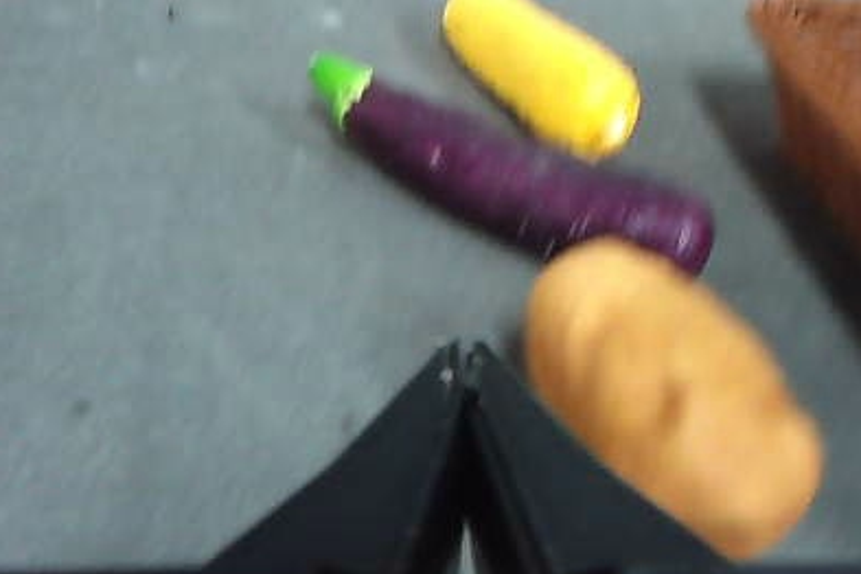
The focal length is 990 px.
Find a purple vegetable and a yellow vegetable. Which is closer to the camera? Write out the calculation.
Purple vegetable: at (513, 171), depth ~ 36.0 cm
Yellow vegetable: at (540, 66), depth ~ 43.3 cm
Depths: 36.0 < 43.3
Closer to the camera: purple vegetable
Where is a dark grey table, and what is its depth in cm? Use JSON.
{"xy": [33, 152], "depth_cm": 36.5}
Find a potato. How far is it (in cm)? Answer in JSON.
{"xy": [678, 395], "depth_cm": 24.2}
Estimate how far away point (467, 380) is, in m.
0.12
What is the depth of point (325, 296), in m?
0.33
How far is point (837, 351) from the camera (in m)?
0.36
